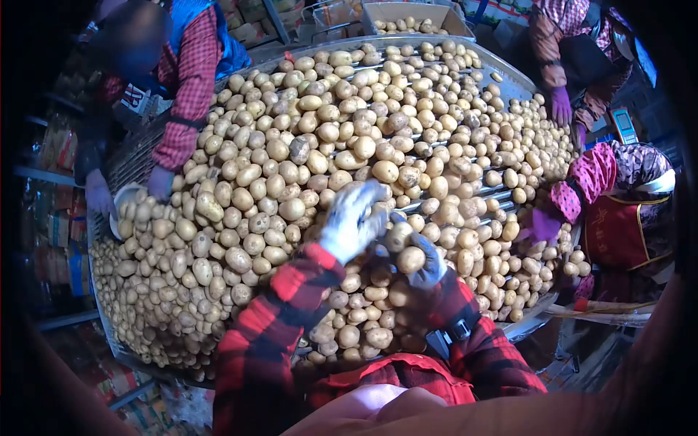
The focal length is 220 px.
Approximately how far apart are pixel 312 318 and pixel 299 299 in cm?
7.4

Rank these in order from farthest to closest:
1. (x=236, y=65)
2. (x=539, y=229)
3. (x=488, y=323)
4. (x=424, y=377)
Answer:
(x=236, y=65) > (x=539, y=229) > (x=488, y=323) > (x=424, y=377)

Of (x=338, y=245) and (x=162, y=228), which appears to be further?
(x=162, y=228)

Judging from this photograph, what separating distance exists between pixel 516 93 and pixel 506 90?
0.05 metres

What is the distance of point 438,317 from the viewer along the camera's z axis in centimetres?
37.0

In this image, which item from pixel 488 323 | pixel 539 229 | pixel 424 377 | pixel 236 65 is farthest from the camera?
pixel 236 65

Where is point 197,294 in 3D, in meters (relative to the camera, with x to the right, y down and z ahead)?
(-0.401, 0.184, 0.463)

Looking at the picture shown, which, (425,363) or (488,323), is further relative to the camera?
(488,323)

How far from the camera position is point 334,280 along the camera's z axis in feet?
1.13

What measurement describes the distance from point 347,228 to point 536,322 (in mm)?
665

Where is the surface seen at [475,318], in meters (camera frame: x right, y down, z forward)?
(0.235, 0.176, 0.343)

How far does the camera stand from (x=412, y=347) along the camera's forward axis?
0.44 metres

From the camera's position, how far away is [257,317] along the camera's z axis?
31.6cm

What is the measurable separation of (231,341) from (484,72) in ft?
3.41

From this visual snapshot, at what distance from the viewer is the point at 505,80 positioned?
0.56 m

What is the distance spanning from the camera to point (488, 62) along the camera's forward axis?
0.55 meters

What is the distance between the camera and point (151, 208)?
0.41 metres

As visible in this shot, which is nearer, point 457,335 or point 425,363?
point 425,363

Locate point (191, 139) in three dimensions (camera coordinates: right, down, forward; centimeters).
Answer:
(-41.8, -22.6, 44.7)

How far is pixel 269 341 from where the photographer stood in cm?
31.1

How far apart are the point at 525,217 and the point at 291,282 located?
601 mm

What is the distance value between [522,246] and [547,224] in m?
0.12

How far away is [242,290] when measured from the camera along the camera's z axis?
0.46m
